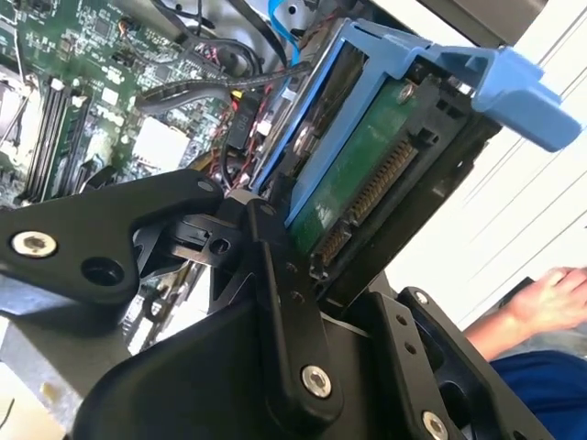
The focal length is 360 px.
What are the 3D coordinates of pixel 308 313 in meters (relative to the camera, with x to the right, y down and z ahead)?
(0.004, 0.021, 0.080)

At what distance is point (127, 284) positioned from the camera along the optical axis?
68 mm

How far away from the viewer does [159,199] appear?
95 mm

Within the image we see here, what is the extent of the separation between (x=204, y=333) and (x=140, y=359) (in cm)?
1.3

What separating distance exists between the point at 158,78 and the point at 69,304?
1.032 ft

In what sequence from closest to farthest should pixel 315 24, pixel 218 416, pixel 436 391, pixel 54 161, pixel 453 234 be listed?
pixel 218 416 → pixel 436 391 → pixel 315 24 → pixel 54 161 → pixel 453 234

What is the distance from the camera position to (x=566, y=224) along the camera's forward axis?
15.71 inches

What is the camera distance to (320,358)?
7.0 cm

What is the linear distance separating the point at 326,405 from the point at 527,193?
407 millimetres

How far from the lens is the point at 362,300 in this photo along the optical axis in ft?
0.36

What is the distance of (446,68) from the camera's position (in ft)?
0.29

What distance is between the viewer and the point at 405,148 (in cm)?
9.1

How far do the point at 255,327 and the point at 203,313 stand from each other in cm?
20.9

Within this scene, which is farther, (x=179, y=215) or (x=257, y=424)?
(x=179, y=215)

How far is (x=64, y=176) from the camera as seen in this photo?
1.209ft

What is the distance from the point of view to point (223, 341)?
0.235 feet

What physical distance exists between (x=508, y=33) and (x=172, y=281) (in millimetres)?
387

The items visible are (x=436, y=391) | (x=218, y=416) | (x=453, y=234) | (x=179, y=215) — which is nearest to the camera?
(x=218, y=416)

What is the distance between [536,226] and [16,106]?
0.55 metres

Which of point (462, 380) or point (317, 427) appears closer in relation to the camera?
point (317, 427)

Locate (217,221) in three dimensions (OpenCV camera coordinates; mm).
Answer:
(-22, 1, 109)

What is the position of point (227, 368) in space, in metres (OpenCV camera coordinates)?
(-0.012, 0.028, 0.067)

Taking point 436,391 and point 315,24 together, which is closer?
point 436,391
